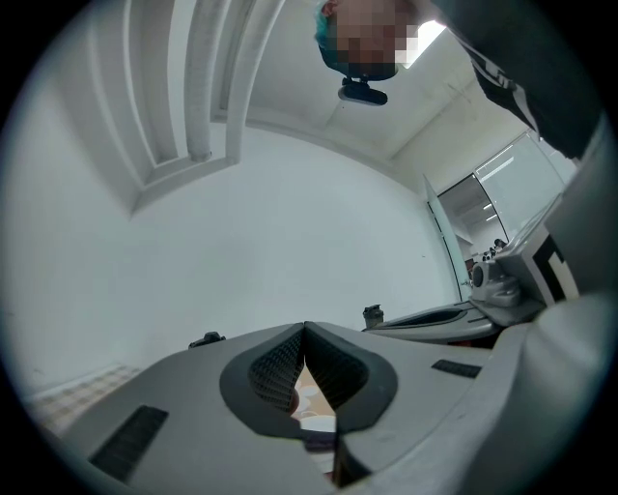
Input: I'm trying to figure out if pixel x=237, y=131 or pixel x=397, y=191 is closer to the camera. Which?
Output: pixel x=237, y=131
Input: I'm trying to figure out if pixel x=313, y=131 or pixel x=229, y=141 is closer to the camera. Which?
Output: pixel x=229, y=141
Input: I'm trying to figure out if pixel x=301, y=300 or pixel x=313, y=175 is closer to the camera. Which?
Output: pixel x=301, y=300
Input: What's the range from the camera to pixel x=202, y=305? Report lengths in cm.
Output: 49.1 centimetres
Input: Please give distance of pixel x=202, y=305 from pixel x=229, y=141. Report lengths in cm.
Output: 85.8 centimetres
